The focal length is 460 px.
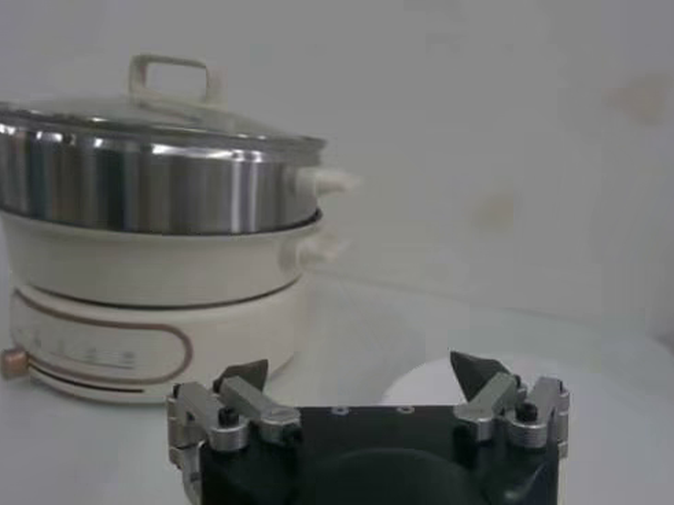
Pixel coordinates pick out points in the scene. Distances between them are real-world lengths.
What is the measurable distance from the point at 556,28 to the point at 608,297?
380 mm

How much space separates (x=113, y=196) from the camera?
0.31 m

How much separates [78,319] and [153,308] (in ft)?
0.18

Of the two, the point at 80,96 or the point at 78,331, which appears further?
the point at 80,96

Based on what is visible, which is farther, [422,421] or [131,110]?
[131,110]

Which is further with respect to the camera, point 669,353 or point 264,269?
point 669,353

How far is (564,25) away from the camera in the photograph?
0.59 m

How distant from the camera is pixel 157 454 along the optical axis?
1.051 feet

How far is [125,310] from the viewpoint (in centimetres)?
34.4

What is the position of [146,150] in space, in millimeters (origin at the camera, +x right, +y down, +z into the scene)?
(-129, -69, 308)

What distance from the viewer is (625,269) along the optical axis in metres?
0.64

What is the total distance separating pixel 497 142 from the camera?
2.120 feet

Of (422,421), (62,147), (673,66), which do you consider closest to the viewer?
(422,421)

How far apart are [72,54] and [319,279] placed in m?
0.57

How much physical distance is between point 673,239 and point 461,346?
0.34 m

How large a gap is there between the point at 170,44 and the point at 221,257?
1.774 ft

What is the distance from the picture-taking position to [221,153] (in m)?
0.33

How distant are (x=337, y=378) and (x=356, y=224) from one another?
33.0cm

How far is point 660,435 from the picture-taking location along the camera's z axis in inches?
15.67

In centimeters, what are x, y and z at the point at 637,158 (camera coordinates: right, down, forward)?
(40.4, -12.6, 60.4)

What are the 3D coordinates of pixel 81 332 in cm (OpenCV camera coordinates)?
(-19.3, 6.1, 34.4)

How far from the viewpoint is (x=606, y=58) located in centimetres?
58.8

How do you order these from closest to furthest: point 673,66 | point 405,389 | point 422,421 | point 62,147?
point 422,421 → point 62,147 → point 405,389 → point 673,66
